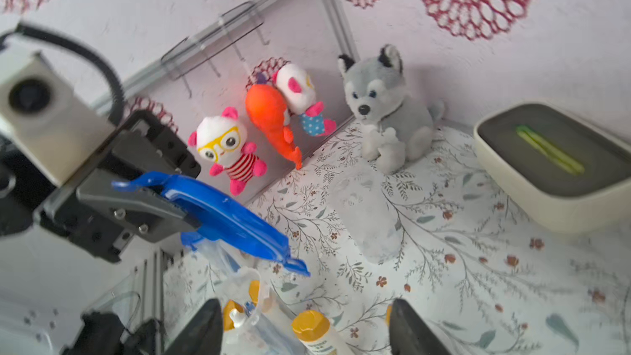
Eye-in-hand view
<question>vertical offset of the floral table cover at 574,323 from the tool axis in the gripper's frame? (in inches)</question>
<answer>8.0 in down.</answer>
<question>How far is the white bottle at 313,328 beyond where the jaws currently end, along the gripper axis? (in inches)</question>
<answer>5.4 in.</answer>
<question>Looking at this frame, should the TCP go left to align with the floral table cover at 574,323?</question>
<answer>No.</answer>
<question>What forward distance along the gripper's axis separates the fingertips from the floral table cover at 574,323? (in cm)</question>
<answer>13.9 cm.</answer>
